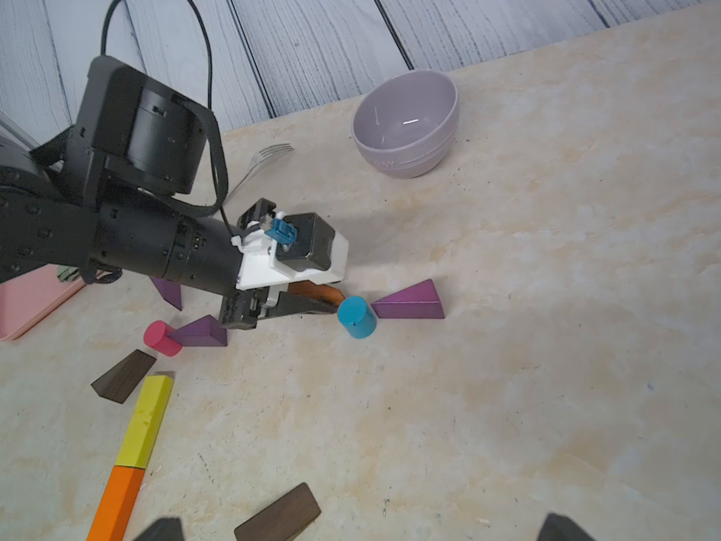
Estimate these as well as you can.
Could you tell me how far to the left or right the pink cylinder is from the fingers? Give it in millimetres. Roughly is fine. Return JSON. Use signs: + is right. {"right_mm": -230}
With 200 mm more along my pointing direction, would I still be short of the pink cylinder? Return JSON. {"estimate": true}
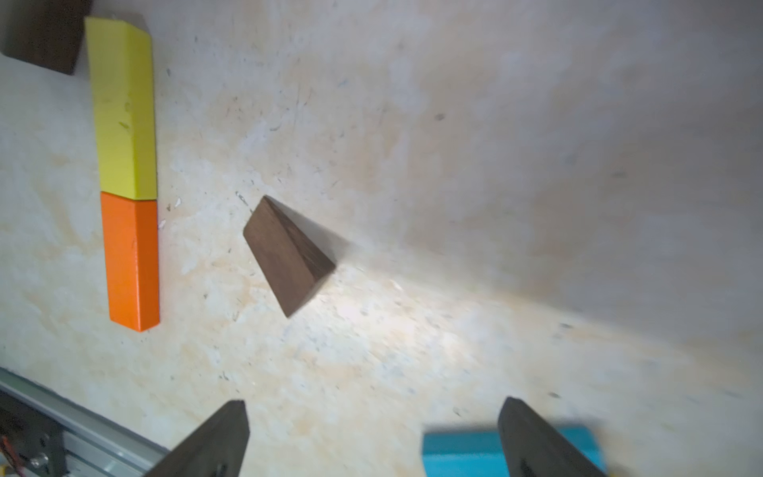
Could you tell me how far to the left or right the yellow-green bar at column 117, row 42 is from the fingers? Give it in millimetres. Roughly is fine. Return JSON. Count right as positive. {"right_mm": -138}
With 50 mm more along my pointing direction, would I still be short of the yellow-green bar? Return JSON. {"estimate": true}
